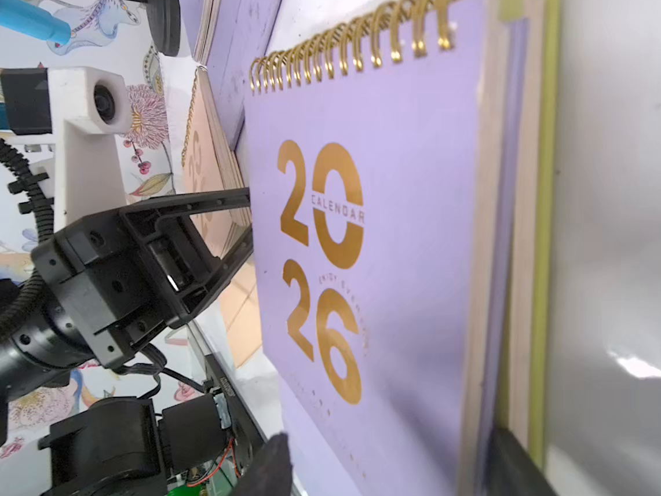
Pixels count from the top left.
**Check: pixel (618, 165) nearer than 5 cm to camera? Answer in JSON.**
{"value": false}

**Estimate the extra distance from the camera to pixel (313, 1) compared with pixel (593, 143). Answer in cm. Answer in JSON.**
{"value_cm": 9.9}

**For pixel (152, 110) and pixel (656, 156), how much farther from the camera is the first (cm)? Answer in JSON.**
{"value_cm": 59.7}

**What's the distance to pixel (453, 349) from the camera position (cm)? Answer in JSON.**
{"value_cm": 8.1}

